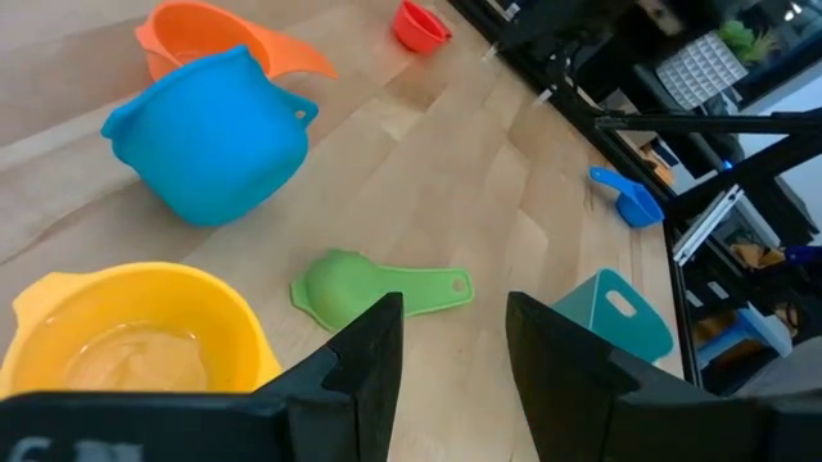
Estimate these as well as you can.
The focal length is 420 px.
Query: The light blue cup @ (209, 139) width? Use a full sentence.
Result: To grasp the light blue cup @ (209, 139), the gripper must open about 2.9 inches.
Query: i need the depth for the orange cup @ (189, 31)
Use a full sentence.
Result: In camera coordinates, the orange cup @ (189, 31) has a depth of 10.7 inches.
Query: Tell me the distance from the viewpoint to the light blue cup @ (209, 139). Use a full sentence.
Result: The distance from the camera to the light blue cup @ (209, 139) comes out to 7.6 inches.
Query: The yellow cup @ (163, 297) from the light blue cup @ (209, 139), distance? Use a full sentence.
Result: The yellow cup @ (163, 297) and the light blue cup @ (209, 139) are 2.9 inches apart.
